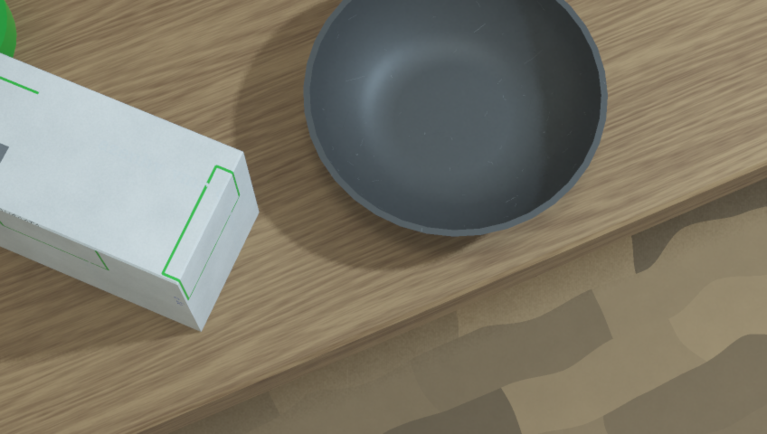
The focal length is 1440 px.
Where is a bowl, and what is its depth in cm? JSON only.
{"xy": [455, 108], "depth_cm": 70.1}
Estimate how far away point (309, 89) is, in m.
0.669
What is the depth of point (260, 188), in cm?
69.3
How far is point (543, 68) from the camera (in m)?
0.699
